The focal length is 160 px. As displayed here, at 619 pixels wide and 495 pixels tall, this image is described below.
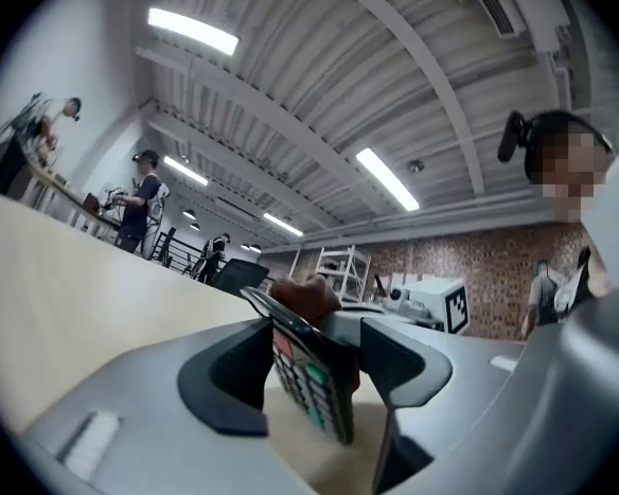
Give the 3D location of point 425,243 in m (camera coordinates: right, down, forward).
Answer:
(2.107, -0.063, 2.508)

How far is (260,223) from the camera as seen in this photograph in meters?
5.045

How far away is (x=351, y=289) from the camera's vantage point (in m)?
3.216

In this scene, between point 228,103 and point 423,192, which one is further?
point 423,192

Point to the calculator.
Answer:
(314, 389)

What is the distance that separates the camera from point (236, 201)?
179.05 inches

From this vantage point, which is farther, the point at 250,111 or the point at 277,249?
the point at 277,249

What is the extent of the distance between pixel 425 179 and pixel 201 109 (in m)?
4.063

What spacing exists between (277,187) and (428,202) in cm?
319.1

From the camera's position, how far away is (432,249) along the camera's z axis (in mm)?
2356

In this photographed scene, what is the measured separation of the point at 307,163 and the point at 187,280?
9.107 feet

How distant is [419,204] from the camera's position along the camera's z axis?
1.937m

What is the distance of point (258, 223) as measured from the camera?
5.075 metres

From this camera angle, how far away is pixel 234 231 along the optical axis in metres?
4.880

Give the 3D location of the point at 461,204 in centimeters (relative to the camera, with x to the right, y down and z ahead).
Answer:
(229.6, -64.0, 179.4)

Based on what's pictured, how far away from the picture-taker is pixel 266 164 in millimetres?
3065

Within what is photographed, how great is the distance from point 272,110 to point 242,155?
155.8 cm

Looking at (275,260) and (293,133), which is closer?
(293,133)
